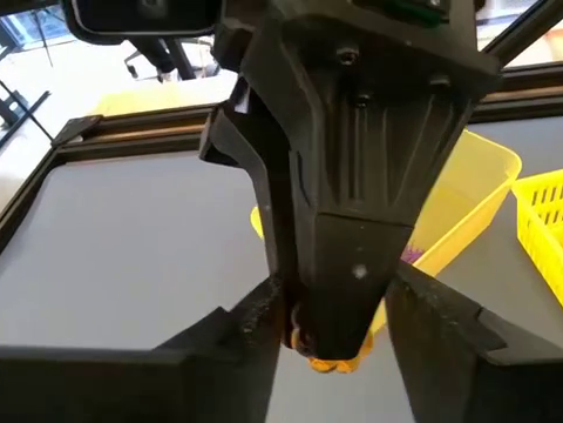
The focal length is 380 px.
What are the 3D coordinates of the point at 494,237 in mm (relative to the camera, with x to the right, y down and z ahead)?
(179, 22, 313)

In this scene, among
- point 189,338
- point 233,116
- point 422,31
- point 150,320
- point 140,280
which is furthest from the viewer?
point 140,280

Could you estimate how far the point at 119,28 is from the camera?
116 mm

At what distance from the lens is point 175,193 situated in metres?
0.45

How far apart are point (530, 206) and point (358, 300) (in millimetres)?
227

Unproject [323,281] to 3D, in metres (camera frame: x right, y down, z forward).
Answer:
(0.010, 0.017, 0.094)

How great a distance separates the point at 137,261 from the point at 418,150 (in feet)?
1.16

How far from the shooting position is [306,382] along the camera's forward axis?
27.5 centimetres

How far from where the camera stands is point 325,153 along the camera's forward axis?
8.9 cm

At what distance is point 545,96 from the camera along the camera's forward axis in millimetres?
383

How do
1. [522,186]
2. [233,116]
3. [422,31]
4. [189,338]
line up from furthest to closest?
[522,186]
[233,116]
[422,31]
[189,338]

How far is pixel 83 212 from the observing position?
461mm

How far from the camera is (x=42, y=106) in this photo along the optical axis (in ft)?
8.44

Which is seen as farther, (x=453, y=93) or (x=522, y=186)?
(x=522, y=186)

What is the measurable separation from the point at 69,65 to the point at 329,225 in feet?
11.30

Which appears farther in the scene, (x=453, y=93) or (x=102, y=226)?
(x=102, y=226)

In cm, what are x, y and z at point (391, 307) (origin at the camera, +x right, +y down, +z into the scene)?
(2.9, 2.6, 10.1)

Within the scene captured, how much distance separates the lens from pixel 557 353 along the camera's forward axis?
0.06 metres

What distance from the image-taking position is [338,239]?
9.2 centimetres

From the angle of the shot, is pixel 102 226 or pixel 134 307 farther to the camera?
pixel 102 226

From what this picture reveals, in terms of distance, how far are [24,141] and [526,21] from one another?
2.74m

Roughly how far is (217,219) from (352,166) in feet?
1.06

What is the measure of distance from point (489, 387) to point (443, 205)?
1.011 ft
